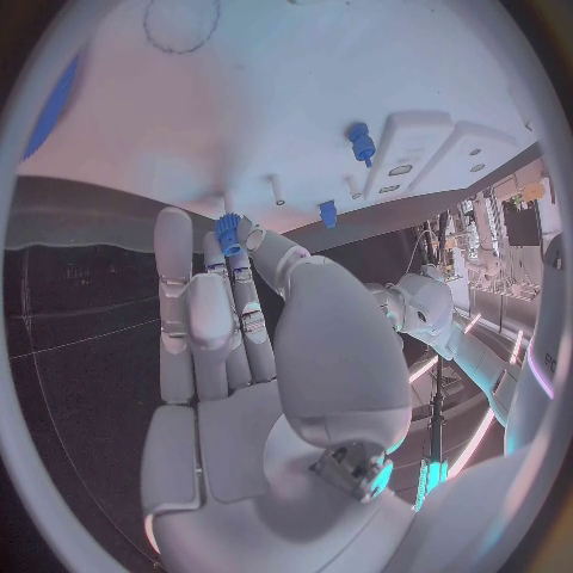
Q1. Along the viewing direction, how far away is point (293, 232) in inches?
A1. 11.2 in

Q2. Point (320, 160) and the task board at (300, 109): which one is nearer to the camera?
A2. the task board at (300, 109)

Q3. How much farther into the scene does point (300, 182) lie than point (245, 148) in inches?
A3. 2.1 in

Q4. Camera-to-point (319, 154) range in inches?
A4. 4.0 in

